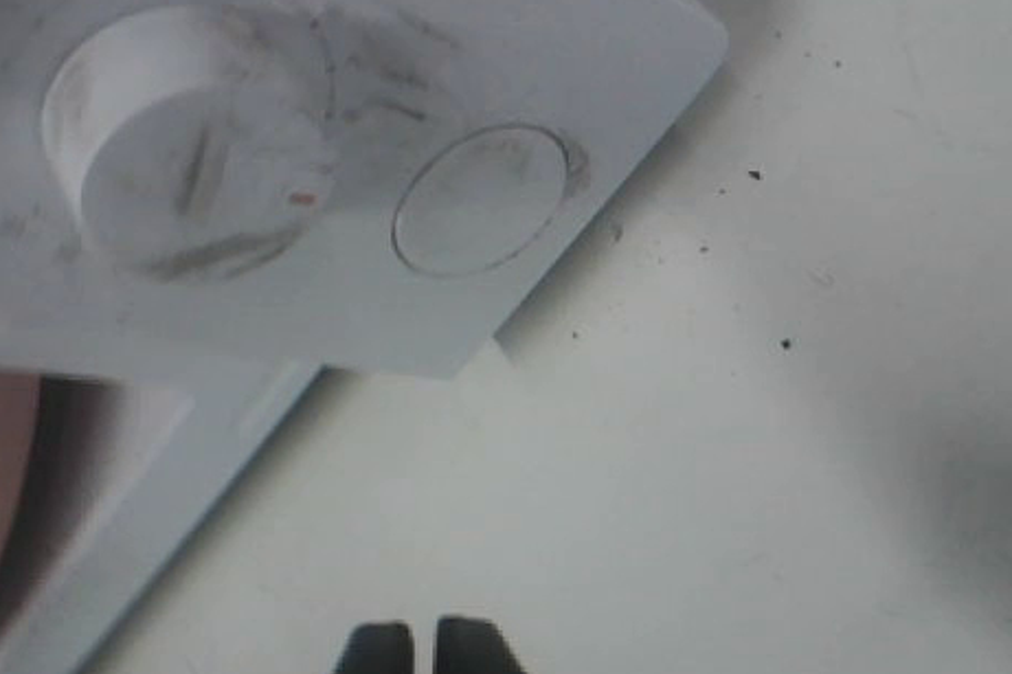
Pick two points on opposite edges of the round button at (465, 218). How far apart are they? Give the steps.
True size ≈ 3.4 cm
Opposite edges: (415, 269), (547, 137)
Size in the image = √((547 − 415)² + (269 − 137)²) = 187 px
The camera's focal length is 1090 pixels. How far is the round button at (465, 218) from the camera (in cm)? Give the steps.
Distance from the camera = focal length × true size ÷ size in the image = 1090 × 3.4 ÷ 187 = 19.8 cm
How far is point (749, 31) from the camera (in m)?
0.21
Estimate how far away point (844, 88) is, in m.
0.20
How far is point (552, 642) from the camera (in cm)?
23.9
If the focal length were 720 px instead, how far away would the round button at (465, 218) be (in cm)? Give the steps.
Distance from the camera = focal length × true size ÷ size in the image = 720 × 3.4 ÷ 187 = 13.1 cm
